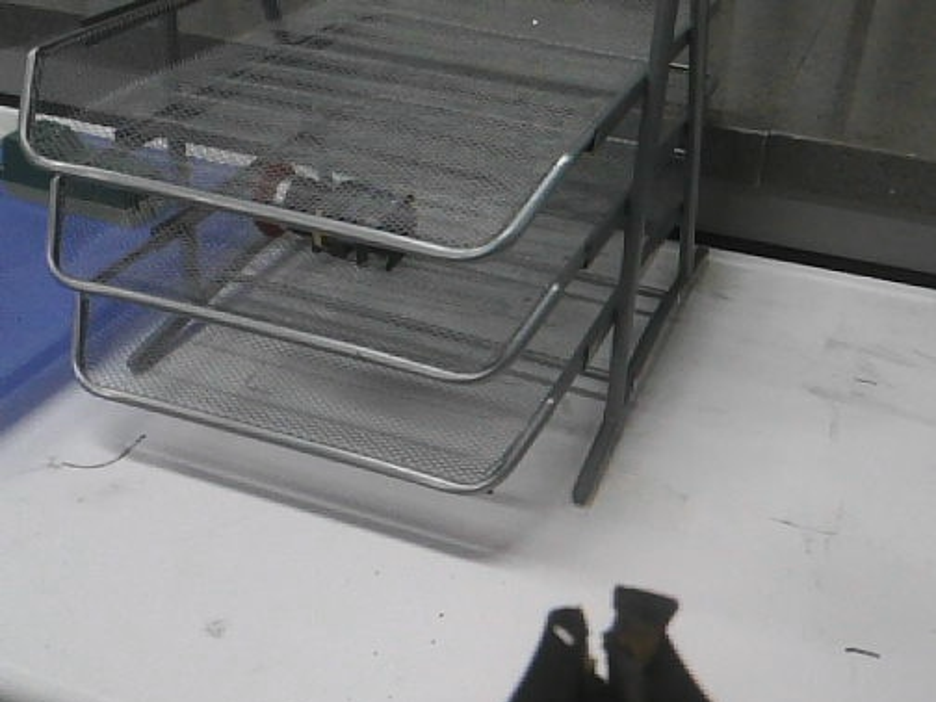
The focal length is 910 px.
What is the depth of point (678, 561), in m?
0.451
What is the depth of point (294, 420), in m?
0.508
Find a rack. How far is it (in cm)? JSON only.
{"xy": [415, 199], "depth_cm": 39.1}
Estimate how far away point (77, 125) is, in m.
0.429
